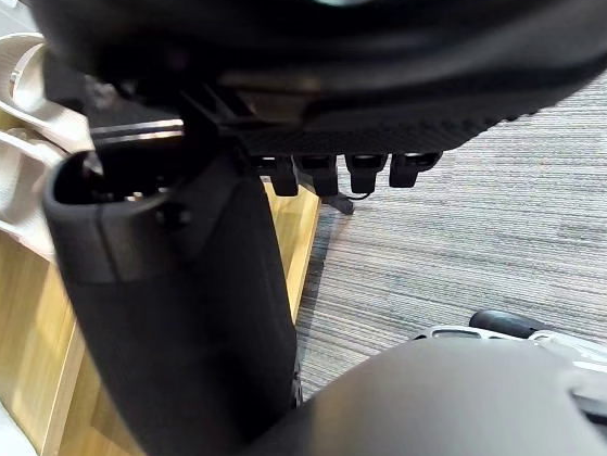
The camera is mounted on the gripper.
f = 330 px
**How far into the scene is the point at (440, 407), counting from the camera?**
0.066 meters.

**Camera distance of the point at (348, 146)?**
0.067 meters.

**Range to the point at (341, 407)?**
0.062 meters.

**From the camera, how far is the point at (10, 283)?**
0.377 meters.

